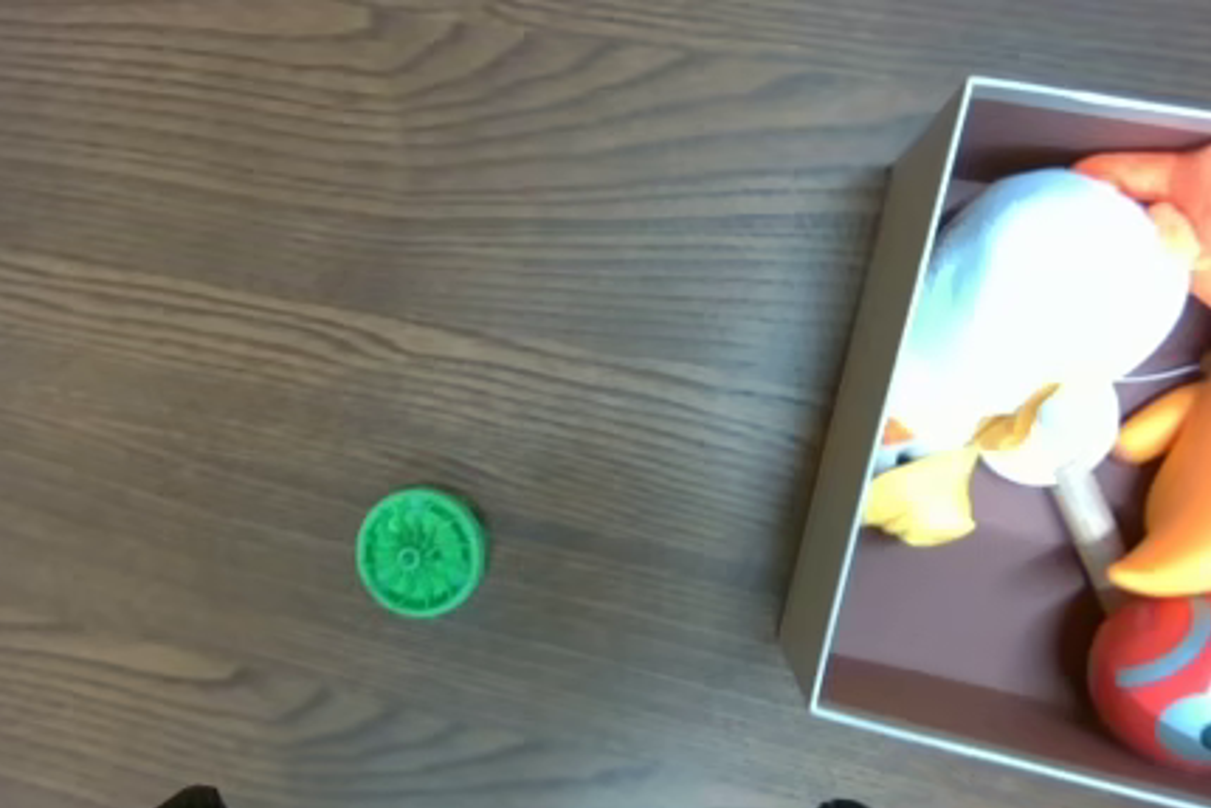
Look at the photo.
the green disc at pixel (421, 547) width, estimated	5 cm
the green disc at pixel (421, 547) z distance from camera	36 cm
